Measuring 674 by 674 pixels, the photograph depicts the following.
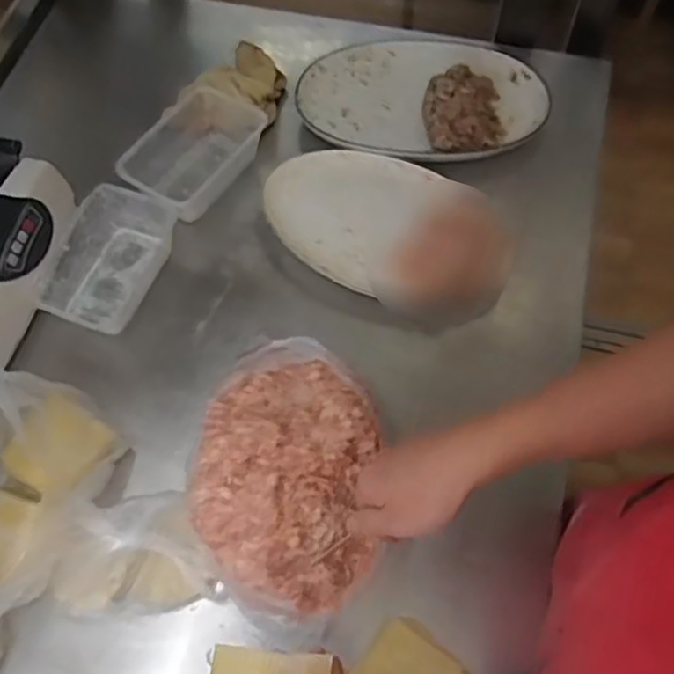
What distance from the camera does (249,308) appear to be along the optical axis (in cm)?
77.2

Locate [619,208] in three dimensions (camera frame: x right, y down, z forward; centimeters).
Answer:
(70.8, -32.0, 172.7)

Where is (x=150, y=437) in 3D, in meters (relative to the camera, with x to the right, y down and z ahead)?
(-0.191, 0.103, 0.707)

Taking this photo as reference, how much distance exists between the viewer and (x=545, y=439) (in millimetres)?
445

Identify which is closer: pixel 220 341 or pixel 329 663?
pixel 329 663

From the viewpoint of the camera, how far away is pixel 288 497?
579mm

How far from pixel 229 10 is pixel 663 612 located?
0.945 meters

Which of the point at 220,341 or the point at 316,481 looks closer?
the point at 316,481

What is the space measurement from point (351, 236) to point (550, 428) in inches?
16.12

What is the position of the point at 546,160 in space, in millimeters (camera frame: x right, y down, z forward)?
(256, -216, 843)

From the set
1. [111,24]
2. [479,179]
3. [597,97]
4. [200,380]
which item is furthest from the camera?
[111,24]

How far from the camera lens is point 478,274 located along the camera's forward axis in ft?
2.526

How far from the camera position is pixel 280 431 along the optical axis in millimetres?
604

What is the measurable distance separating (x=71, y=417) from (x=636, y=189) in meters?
1.564

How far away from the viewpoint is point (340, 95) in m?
0.898

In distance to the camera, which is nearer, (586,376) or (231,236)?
(586,376)

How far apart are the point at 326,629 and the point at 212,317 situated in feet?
1.128

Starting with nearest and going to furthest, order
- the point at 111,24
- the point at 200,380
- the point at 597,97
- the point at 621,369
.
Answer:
1. the point at 621,369
2. the point at 200,380
3. the point at 597,97
4. the point at 111,24

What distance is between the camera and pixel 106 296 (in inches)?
30.44

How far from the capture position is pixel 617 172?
179.2cm

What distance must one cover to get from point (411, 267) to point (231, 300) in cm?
20.5

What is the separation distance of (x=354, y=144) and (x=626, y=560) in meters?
0.593

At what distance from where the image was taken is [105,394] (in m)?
0.727
